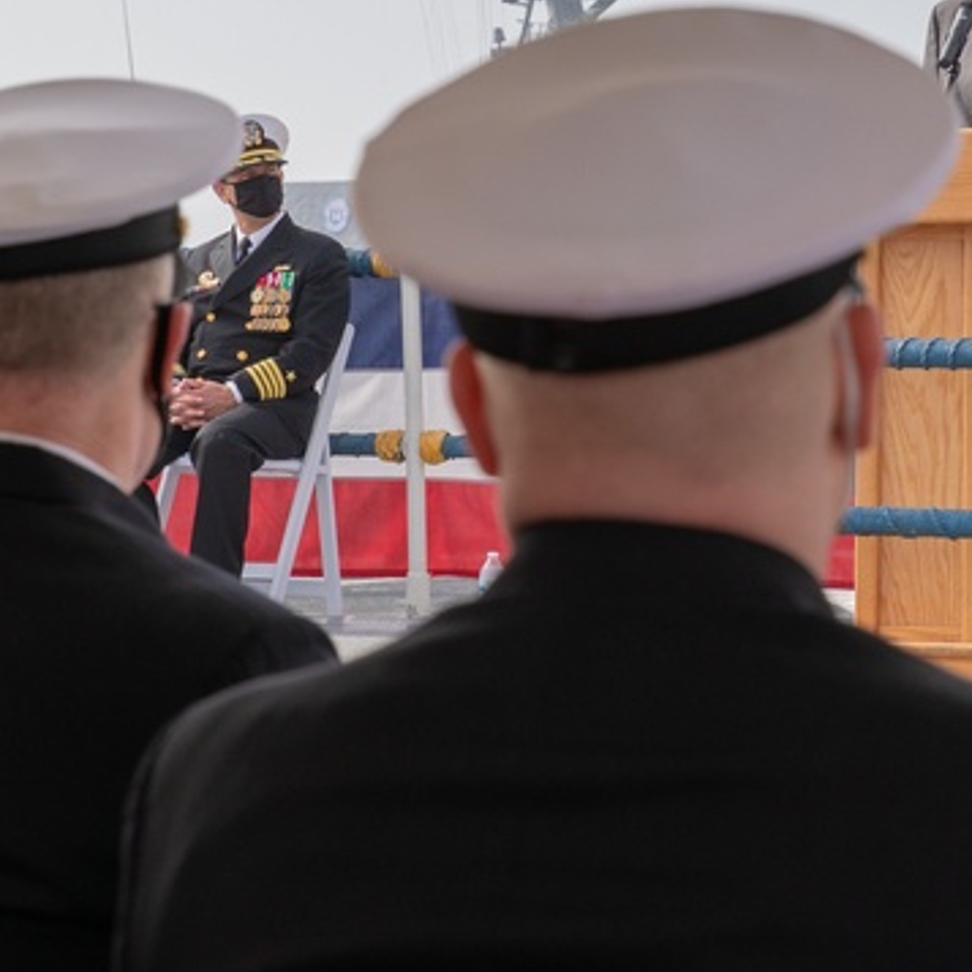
Quick question, how long is the white naval cap at (652, 181)?
About 0.26 metres.
Find the distance between the white naval cap at (652, 181) and the camera.
About 2.14 metres.
